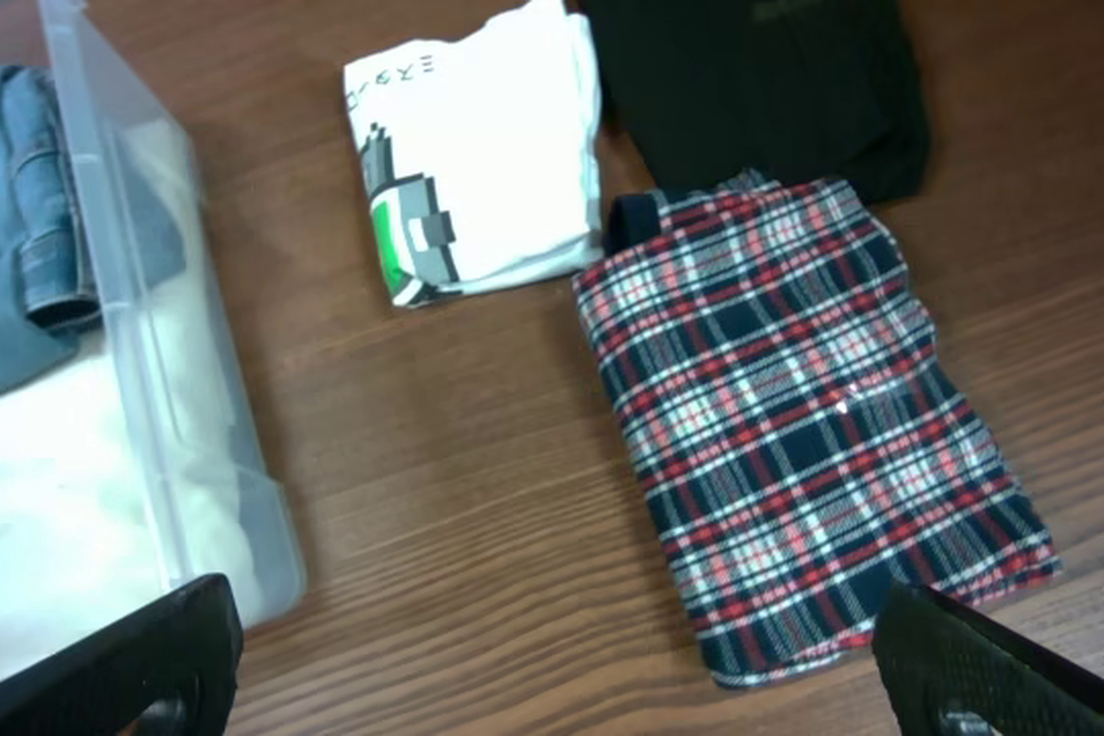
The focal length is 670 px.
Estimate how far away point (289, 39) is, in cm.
48.3
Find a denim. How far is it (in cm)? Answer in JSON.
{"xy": [13, 307], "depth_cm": 34.4}
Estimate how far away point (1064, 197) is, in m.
0.39
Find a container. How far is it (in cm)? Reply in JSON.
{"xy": [121, 501], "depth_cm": 35.8}
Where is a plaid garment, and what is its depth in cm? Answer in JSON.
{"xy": [831, 487], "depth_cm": 32.3}
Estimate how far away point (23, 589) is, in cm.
34.9
